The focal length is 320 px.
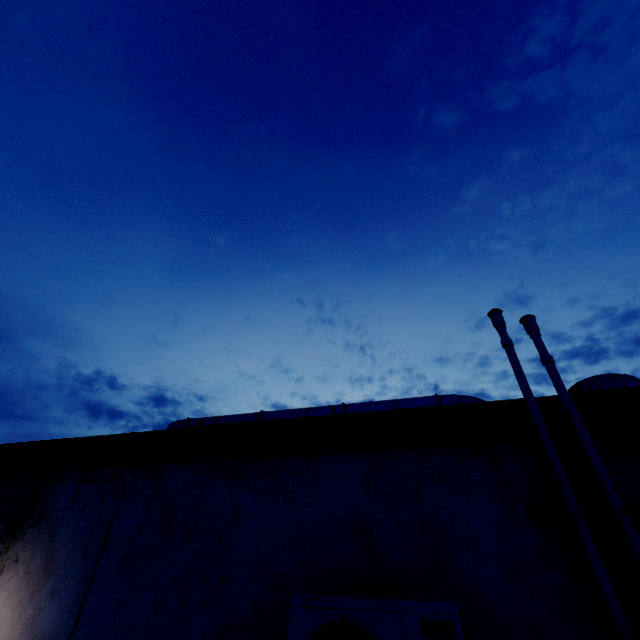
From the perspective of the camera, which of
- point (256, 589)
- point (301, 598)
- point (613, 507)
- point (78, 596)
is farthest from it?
point (78, 596)

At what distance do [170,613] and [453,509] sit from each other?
189 centimetres

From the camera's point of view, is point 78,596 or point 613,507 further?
point 78,596

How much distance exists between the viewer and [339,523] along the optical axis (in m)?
2.06

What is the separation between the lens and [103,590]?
221cm

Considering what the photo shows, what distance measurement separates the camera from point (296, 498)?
222 centimetres

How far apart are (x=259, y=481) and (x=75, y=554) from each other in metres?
1.51

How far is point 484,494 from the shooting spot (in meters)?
1.95

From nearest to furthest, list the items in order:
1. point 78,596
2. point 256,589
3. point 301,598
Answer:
point 301,598 → point 256,589 → point 78,596

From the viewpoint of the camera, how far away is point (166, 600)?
81.4 inches

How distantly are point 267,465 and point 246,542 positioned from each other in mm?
486

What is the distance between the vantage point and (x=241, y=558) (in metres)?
2.09

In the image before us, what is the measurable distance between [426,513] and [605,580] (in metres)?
0.83

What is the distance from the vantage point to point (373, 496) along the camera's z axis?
210 cm

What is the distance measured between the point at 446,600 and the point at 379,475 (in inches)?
28.4

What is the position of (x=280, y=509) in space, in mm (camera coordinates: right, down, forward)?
(-272, 1306, 2205)

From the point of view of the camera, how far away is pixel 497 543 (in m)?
1.80

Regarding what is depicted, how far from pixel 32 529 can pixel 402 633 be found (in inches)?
118

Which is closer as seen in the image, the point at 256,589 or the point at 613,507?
the point at 613,507

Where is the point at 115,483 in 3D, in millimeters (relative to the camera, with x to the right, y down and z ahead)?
(-1705, 1363, 2668)

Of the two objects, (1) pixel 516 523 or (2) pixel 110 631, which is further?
(2) pixel 110 631

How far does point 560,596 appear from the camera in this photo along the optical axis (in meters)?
1.61

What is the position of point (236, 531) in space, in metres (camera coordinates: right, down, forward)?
(-0.57, 1.45, 2.20)
